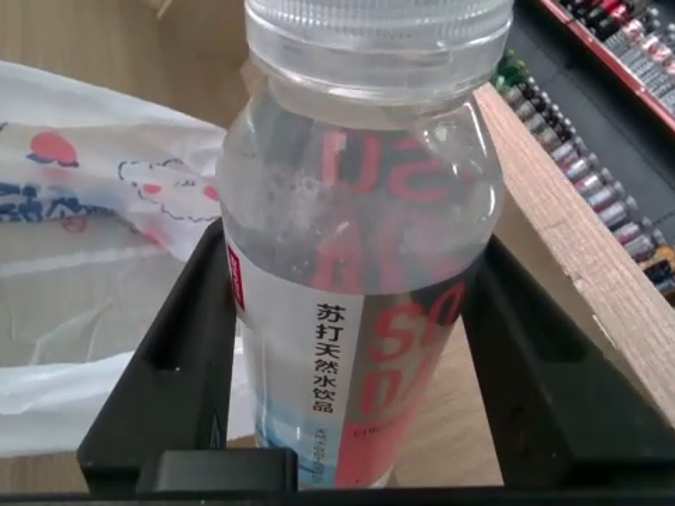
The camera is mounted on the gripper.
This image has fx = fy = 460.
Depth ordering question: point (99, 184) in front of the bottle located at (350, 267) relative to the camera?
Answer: no
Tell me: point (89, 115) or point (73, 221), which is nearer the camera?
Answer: Should be point (89, 115).
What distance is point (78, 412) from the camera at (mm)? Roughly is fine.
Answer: 189mm, roughly.
